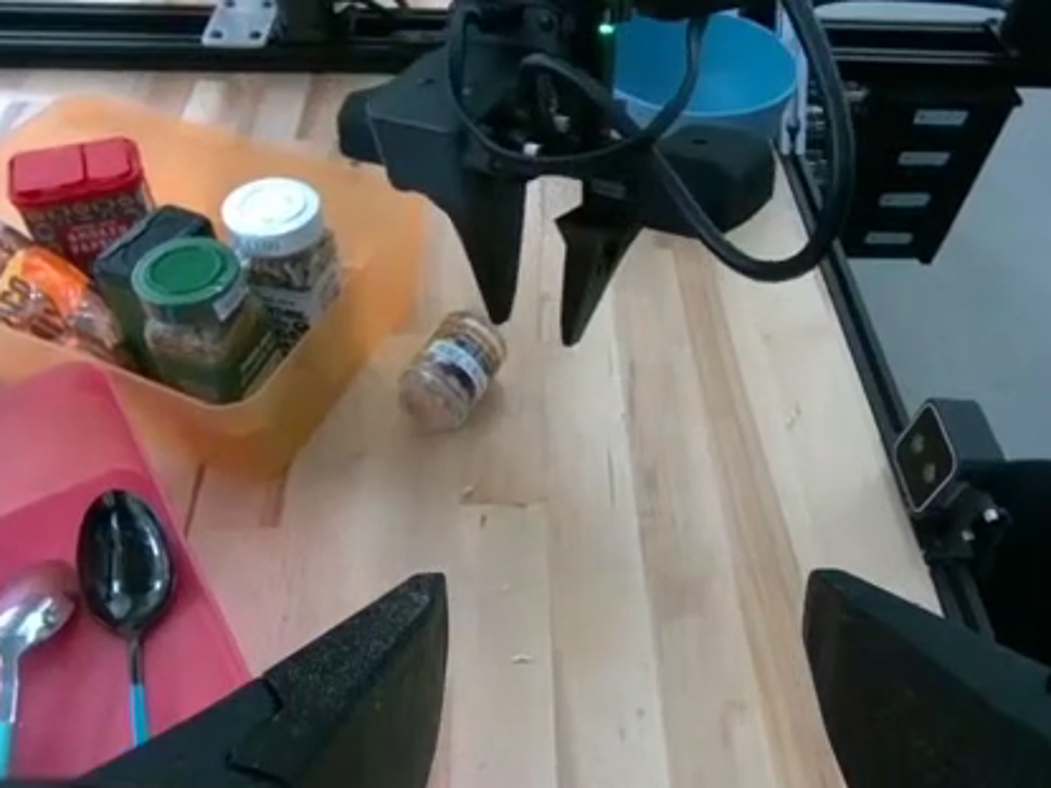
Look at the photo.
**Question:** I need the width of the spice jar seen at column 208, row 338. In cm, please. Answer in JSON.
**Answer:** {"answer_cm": 5.2}

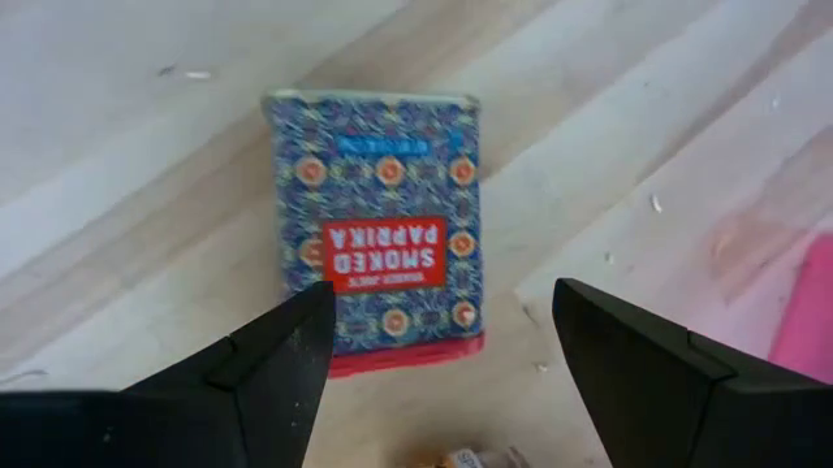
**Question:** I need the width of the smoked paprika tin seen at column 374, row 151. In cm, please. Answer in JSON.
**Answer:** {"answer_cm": 6.1}

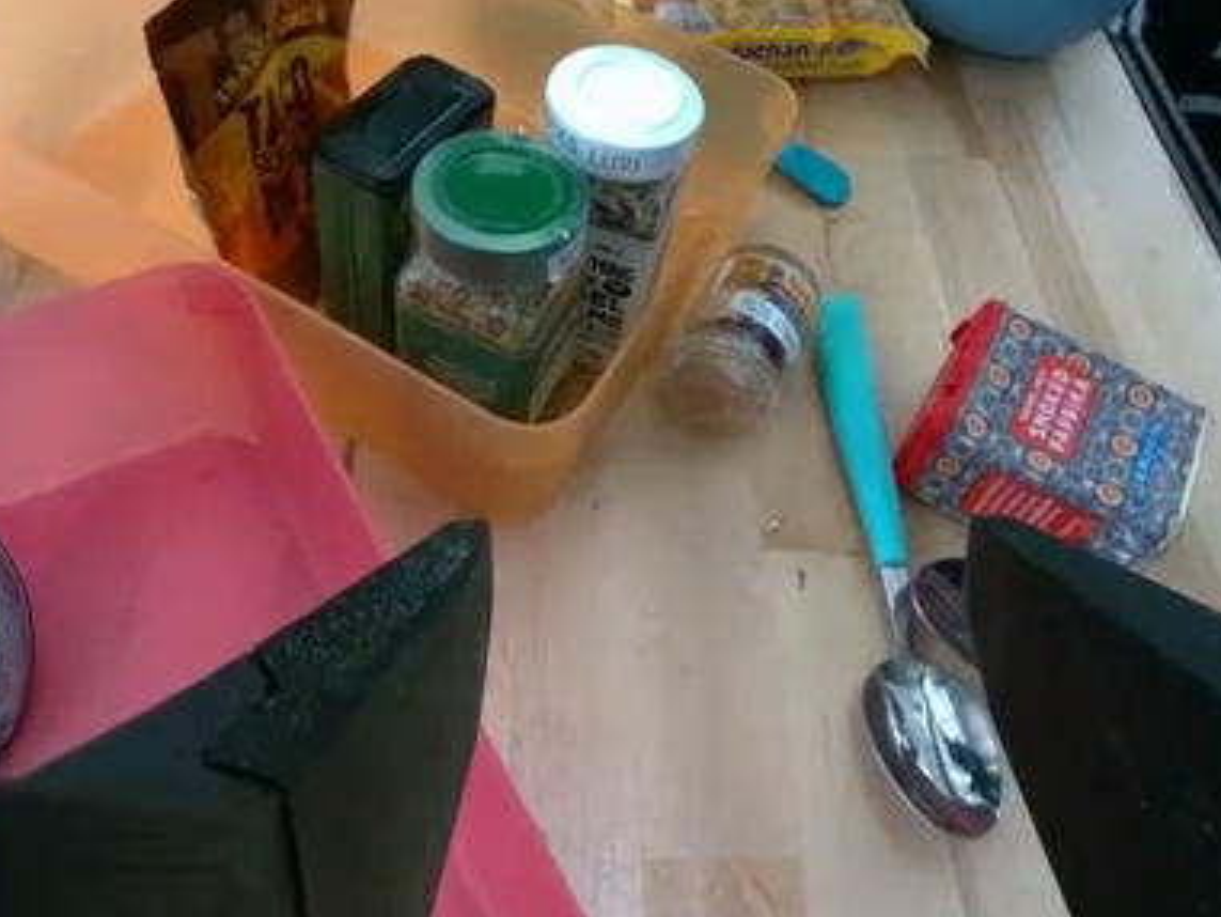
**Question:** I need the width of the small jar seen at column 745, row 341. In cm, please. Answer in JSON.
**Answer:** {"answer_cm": 3.6}

